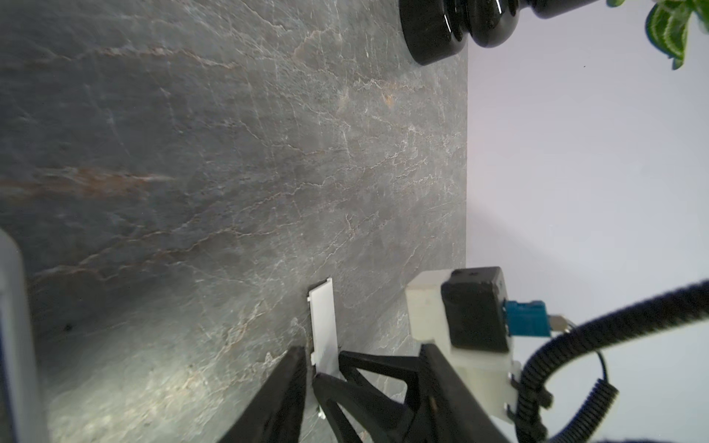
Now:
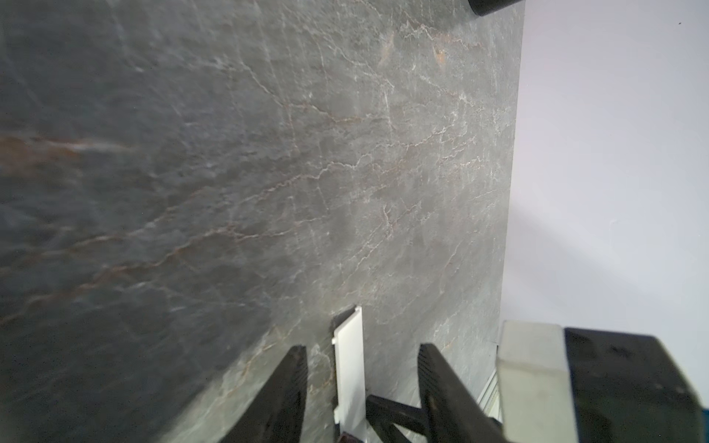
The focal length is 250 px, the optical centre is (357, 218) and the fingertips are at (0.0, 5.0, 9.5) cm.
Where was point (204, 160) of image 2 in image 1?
[216, 184]
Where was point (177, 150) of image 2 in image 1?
[201, 178]
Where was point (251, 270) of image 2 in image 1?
[247, 258]
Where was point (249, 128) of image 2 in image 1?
[245, 162]
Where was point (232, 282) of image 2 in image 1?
[234, 265]
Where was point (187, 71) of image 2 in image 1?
[207, 130]
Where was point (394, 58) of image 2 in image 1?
[349, 106]
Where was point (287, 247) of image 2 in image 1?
[272, 243]
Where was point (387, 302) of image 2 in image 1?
[352, 290]
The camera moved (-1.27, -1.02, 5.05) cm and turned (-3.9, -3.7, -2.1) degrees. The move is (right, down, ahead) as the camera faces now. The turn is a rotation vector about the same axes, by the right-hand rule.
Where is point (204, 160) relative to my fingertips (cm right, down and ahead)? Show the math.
Same point in image 1: (216, 184)
Lens distortion: small
With the camera's turn undone = (216, 184) rotated by (3.9, 3.7, 2.1) degrees = (237, 163)
Parallax in x = 237 - 204 = 33 px
Pixels from centre = 237 - 357 = -120 px
Depth = (focal length · move right - pixels from centre · move ahead) / parallax = (250 · (-1.27) - (-120) · 5.05) / 33 = (-317.5 - (-606)) / 33 = 288.5 / 33 = 8.7 cm
Right of the camera = (x - centre x) · depth / focal length = (204 - 357) · 8.7 / 250 = -5.3 cm
Down from the camera = (y - centre y) · depth / focal length = (160 - 218) · 8.7 / 250 = -2.0 cm
Offset = (right, down, depth) - fingertips = (-5.3, -2.0, 8.7) - (0.0, 5.0, 9.5) = (-5.3, -7.0, -0.8) cm
If I closed now, would that point be between the fingertips? no
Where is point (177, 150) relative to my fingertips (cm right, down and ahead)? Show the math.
Same point in image 1: (201, 178)
Lens distortion: small
With the camera's turn undone = (201, 178) rotated by (3.9, 3.7, 2.1) degrees = (222, 157)
Parallax in x = 222 - 177 = 45 px
Pixels from centre = 222 - 357 = -135 px
Depth = (focal length · move right - pixels from centre · move ahead) / parallax = (250 · (-1.27) - (-135) · 5.05) / 45 = (-317.5 - (-681.75)) / 45 = 364.25 / 45 = 8.1 cm
Right of the camera = (x - centre x) · depth / focal length = (177 - 357) · 8.1 / 250 = -5.8 cm
Down from the camera = (y - centre y) · depth / focal length = (150 - 218) · 8.1 / 250 = -2.2 cm
Offset = (right, down, depth) - fingertips = (-5.8, -2.2, 8.1) - (0.0, 5.0, 9.5) = (-5.8, -7.2, -1.4) cm
If I closed now, would that point be between the fingertips? no
